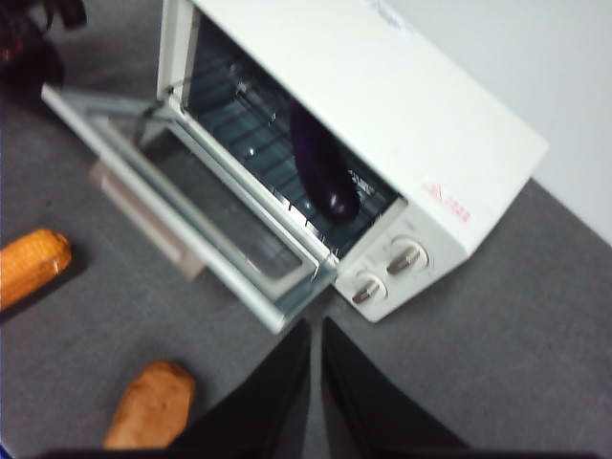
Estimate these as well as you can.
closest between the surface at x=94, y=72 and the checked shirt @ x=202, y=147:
No checked shirt visible.
nearer item, the surface at x=447, y=138 vs the surface at x=281, y=344:
The surface at x=281, y=344.
deeper of the surface at x=158, y=34 and the oven @ x=382, y=143:
The surface at x=158, y=34.
